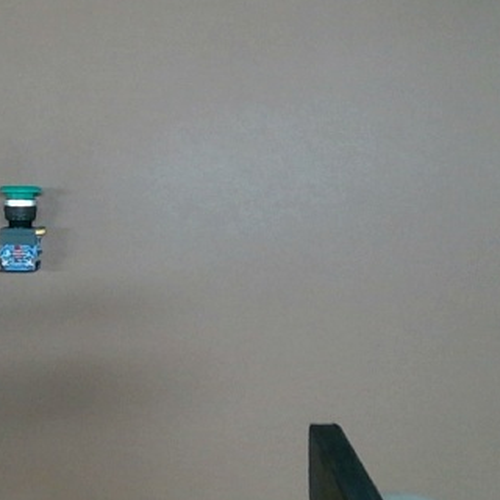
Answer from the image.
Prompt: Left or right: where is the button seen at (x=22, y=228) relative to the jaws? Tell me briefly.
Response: My answer: left.

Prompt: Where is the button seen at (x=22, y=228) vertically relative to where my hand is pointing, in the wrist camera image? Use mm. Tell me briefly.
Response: Should be 4 mm up.

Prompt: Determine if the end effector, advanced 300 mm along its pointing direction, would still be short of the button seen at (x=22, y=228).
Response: yes

